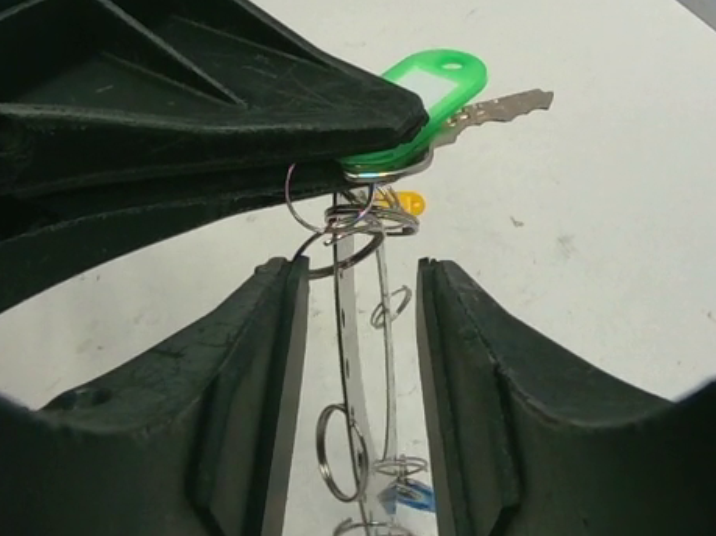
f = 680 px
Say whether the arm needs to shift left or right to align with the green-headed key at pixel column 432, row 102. right
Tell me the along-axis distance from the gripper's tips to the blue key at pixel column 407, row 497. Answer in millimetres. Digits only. 25
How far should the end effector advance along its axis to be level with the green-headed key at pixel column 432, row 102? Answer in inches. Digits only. 1.1
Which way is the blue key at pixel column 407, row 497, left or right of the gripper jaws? right
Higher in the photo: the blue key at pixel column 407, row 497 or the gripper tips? the gripper tips
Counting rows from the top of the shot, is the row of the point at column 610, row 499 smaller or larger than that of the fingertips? larger
